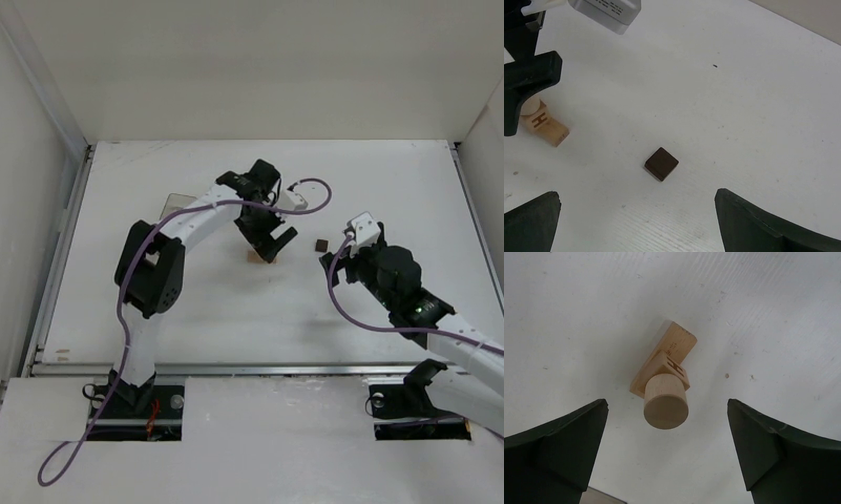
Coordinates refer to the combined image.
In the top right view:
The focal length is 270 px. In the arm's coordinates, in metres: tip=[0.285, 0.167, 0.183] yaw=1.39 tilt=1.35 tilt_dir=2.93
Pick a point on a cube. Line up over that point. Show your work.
Cube: pixel (660, 163)
Going straight down, the gripper lands at: (623, 247)
Error right in the image ≈ 0.042 m
Error up in the image ≈ 0.094 m
Image right, in the arm's axes = (cos(yaw), sin(yaw)) = (cos(1.39), sin(1.39)) = (0.180, 0.984)
Image up, in the arm's axes = (-sin(yaw), cos(yaw)) = (-0.984, 0.180)
Move = error right · image right + error up · image up = 0.042 · (0.180, 0.984) + 0.094 · (-0.984, 0.180) = (-0.085, 0.058) m
Target = tip + move = (0.285, 0.167) + (-0.085, 0.058) = (0.200, 0.225) m
Length of the move = √((-0.085)² + 0.058²) = 0.103 m
Already lined up (within 0.02 m)? 0.103 ≥ 0.02, so no
